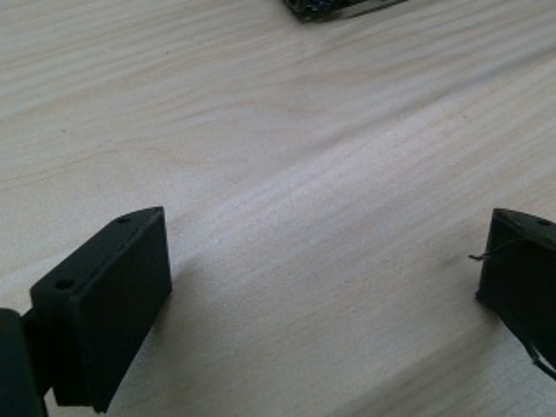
The camera is separated from the spot at pixel (388, 68) by 0.14 metres.
Between the spot at pixel (454, 228) and the spot at pixel (106, 125), the lens is nearest to the spot at pixel (454, 228).
The vector from the spot at pixel (355, 171) to the spot at pixel (388, 68) has a length of 0.05 metres.
Checking the spot at pixel (522, 278) against the spot at pixel (72, 185), the one with less depth is the spot at pixel (522, 278).
distance from the spot at pixel (106, 125) to the spot at pixel (454, 228) is roughly 0.12 metres
A straight line from the spot at pixel (522, 278) to the spot at pixel (72, 185) would be 0.13 metres long.
The z-distance from the camera to the spot at pixel (160, 200) is 0.12 metres.
The z-distance from the camera to the spot at pixel (355, 171) is 0.12 metres.
